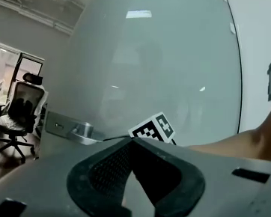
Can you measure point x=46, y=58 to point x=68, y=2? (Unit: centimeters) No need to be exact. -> They're about 164 centimeters apart.
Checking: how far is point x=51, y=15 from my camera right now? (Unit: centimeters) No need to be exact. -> About 182 centimeters.
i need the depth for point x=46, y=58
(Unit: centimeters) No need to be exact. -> Point x=46, y=58 sits about 232 centimeters away.
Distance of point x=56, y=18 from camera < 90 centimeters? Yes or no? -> no
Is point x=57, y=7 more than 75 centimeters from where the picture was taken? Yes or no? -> yes
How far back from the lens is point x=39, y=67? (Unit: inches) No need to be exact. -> 93 inches or so.
